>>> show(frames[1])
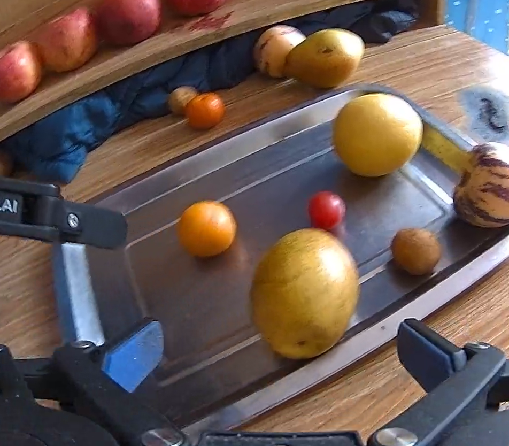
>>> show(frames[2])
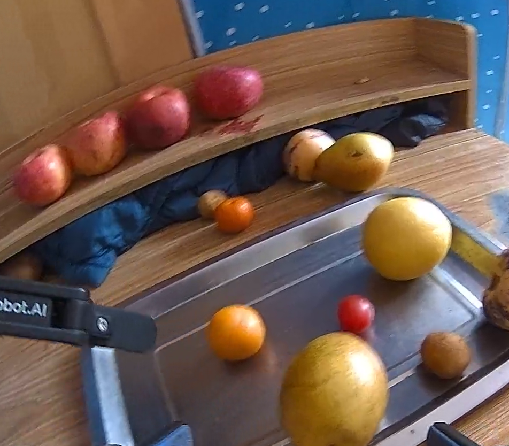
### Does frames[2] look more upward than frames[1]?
yes

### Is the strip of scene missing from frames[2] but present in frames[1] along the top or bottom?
bottom

